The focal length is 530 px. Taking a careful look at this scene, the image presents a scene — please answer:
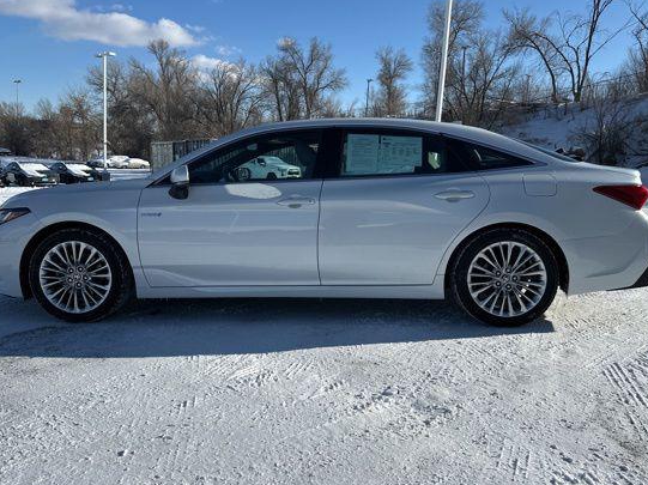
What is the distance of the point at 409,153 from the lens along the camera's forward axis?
3965 millimetres

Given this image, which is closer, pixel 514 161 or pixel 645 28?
pixel 514 161

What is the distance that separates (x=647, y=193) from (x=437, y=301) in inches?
71.0

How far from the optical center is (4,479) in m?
2.16

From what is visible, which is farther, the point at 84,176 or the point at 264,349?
the point at 84,176

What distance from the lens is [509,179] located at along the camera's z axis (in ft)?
12.6

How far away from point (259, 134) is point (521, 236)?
6.88 feet

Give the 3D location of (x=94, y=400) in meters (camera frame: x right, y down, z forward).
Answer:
(-1.23, 0.85, 2.83)

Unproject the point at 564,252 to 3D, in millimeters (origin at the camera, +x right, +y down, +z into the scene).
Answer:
(1736, 67, 3831)

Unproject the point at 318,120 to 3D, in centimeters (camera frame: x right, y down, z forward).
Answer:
(-5, -95, 407)

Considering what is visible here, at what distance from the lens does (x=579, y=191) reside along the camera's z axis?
3798 mm

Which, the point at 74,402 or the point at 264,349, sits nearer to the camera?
the point at 74,402

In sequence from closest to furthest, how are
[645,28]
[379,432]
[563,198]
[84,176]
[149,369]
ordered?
[379,432]
[149,369]
[563,198]
[84,176]
[645,28]

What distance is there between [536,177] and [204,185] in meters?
2.44

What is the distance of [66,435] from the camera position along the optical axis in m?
2.50

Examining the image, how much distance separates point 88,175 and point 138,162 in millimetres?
27747

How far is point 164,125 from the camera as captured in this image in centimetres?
6287

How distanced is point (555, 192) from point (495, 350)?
1229mm

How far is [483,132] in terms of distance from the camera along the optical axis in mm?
4207

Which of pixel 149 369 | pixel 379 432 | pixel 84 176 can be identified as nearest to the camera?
pixel 379 432

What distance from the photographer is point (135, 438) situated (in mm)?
2468

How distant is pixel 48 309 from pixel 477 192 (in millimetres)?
3369

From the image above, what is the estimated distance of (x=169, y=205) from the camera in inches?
154
